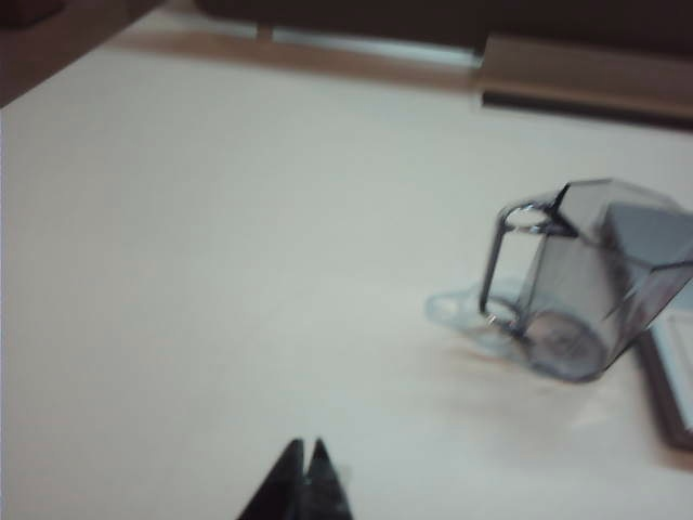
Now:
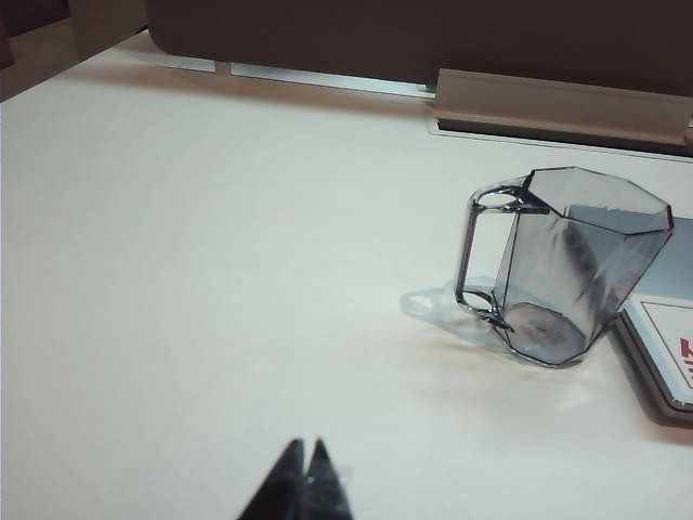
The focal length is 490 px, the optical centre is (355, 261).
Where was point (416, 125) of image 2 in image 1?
[459, 100]
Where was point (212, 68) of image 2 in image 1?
[254, 34]
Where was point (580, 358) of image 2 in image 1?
[600, 374]
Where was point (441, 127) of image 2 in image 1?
[486, 100]
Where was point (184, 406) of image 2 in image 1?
[214, 404]
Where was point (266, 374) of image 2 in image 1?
[290, 375]
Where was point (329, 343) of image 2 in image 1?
[351, 347]
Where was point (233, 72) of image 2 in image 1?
[275, 38]
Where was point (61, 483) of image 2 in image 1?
[104, 473]
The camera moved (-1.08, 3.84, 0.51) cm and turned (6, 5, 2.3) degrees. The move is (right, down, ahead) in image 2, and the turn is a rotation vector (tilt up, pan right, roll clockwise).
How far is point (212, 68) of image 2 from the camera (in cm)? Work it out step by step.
Match in image 1: (254, 34)
Lens distortion: small
Corrected for the turn = (254, 34) rotated by (-6, -5, -2.3) degrees = (206, 94)
Disparity in y = 94 - 68 = 26 px
Pixels from centre = 94 - 261 = -167 px
Depth = (focal length · move down - pixels from centre · move ahead) / disparity = (490 · 3.84 - (-167) · 0.51) / 26 = (1881.6 - (-85.17)) / 26 = 1966.77 / 26 = 75.6 cm
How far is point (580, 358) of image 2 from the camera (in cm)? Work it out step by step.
Match in image 1: (600, 374)
Lens distortion: small
Corrected for the turn = (600, 374) rotated by (-6, -5, -2.3) degrees = (560, 415)
Disparity in y = 415 - 358 = 57 px
Pixels from centre = 415 - 261 = 154 px
Depth = (focal length · move down - pixels from centre · move ahead) / disparity = (490 · 3.84 - 154 · 0.51) / 57 = (1881.6 - 78.54) / 57 = 1803.06 / 57 = 31.6 cm
